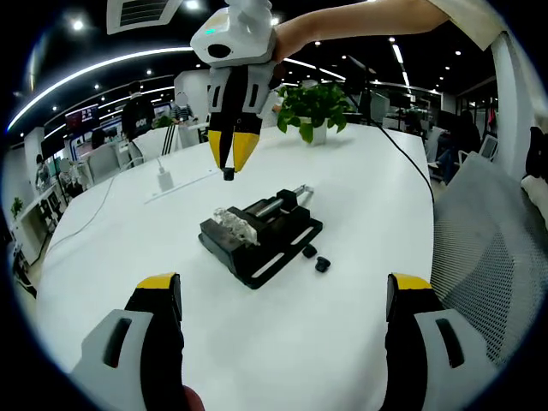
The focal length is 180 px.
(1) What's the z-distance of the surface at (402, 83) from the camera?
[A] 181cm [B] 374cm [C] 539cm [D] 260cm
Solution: B
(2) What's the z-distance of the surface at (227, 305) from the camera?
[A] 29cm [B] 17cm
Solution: B
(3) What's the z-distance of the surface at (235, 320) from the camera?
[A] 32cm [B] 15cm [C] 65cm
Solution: B
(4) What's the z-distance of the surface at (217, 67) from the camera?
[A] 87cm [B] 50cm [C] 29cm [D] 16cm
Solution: D
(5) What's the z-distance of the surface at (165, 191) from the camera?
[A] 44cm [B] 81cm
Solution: A
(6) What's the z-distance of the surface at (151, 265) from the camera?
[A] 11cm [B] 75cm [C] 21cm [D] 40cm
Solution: C
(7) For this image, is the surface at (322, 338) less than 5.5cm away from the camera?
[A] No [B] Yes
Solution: A
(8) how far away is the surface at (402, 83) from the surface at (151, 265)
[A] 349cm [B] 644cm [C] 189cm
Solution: B
